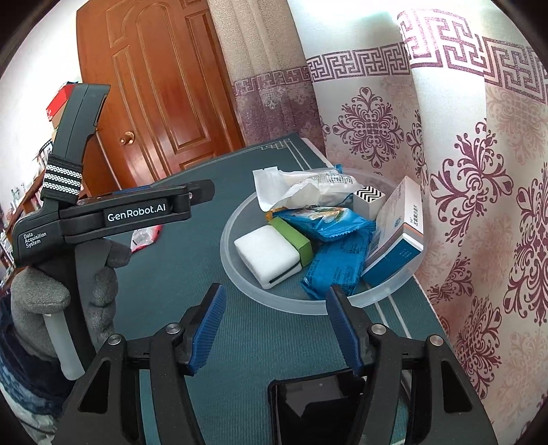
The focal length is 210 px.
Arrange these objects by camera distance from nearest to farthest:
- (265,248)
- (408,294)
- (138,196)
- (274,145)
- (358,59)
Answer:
1. (138,196)
2. (408,294)
3. (265,248)
4. (358,59)
5. (274,145)

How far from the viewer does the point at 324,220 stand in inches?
7.44

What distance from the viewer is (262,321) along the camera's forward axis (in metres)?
0.18

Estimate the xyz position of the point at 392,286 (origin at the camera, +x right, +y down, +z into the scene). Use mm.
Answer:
(85, 40, 133)

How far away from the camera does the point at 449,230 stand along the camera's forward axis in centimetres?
13.4

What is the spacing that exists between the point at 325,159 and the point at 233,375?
409mm

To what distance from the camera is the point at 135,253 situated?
0.32 meters

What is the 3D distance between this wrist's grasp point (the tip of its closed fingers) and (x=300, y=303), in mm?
26

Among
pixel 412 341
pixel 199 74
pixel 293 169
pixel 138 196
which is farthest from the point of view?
pixel 199 74

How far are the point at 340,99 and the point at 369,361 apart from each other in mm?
365

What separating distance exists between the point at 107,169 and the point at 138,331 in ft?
3.60

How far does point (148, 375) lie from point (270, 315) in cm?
14.6

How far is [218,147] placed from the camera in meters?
0.92

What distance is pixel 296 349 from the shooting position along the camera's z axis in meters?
0.15

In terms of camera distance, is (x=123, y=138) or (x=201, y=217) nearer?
(x=201, y=217)

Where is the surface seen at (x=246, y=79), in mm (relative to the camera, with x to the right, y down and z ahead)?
(-80, -422, 469)

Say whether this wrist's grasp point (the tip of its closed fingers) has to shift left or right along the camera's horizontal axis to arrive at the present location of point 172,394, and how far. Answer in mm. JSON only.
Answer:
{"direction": "left", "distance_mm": 31}

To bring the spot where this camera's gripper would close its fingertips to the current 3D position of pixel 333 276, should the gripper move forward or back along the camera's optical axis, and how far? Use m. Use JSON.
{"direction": "forward", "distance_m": 0.032}

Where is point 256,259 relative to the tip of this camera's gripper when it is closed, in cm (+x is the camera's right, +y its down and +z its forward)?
(-1.8, -1.1, 6.7)

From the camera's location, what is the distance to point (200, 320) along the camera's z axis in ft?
0.27

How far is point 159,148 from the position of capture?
0.86m

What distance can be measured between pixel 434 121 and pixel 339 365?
0.19 metres

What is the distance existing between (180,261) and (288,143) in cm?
42.5

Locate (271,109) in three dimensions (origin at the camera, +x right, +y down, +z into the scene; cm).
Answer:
(-1.0, -35.1, 52.9)

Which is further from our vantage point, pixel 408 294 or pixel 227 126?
pixel 227 126

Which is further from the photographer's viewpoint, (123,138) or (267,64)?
(123,138)

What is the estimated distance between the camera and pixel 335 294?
0.10 metres
